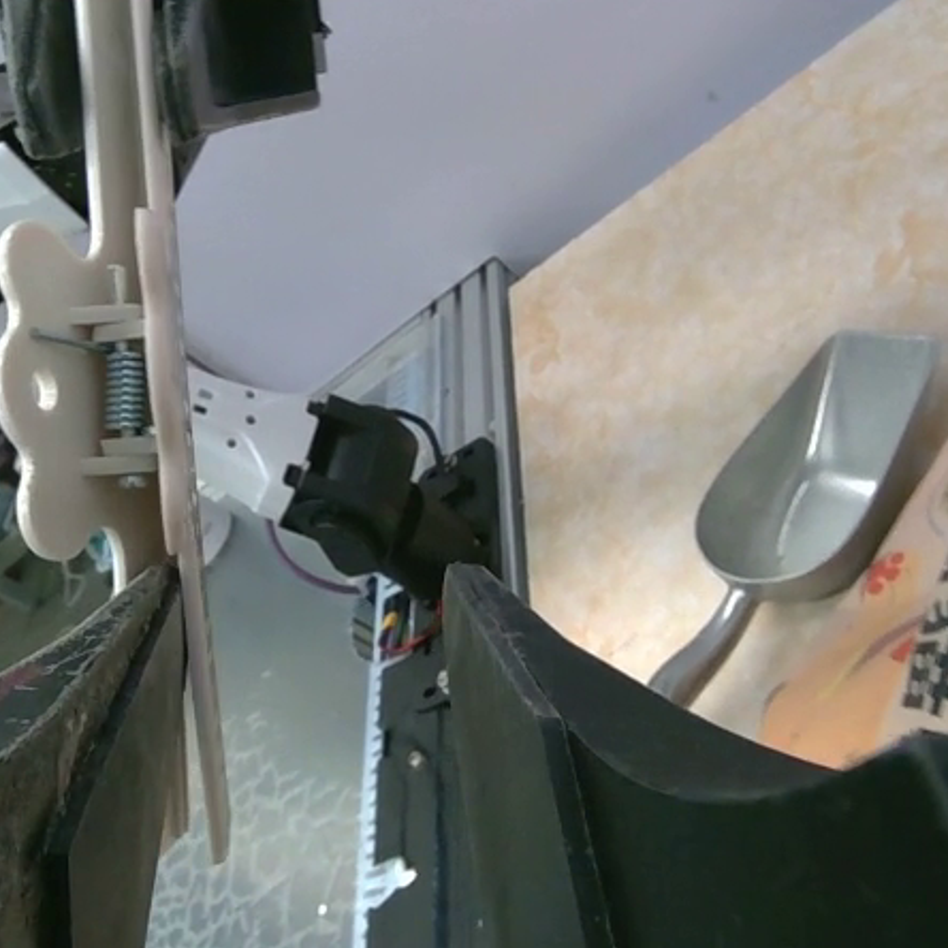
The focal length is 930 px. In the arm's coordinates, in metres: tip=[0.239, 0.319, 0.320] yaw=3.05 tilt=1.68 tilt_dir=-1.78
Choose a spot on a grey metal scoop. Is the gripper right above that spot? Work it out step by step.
Grey metal scoop: pixel (808, 494)
Going straight down, the gripper lands: below the image
Offset right in the image: about 0.024 m
Offset up in the image: about 0.221 m
Image right, in the arm's axes = (cos(yaw), sin(yaw)) = (cos(3.05), sin(3.05)) = (-0.996, 0.091)
Image up, in the arm's axes = (-sin(yaw), cos(yaw)) = (-0.091, -0.996)
Move = offset right * image right + offset up * image up = 0.024 * (-0.996, 0.091) + 0.221 * (-0.091, -0.996) = (-0.044, -0.218) m
New position = tip + move = (0.239, 0.319) + (-0.044, -0.218) = (0.195, 0.101) m
Distance to move = sqrt((-0.044)^2 + (-0.218)^2) = 0.222 m
Lined up (within 0.02 m)? 0.222 >= 0.02, so no
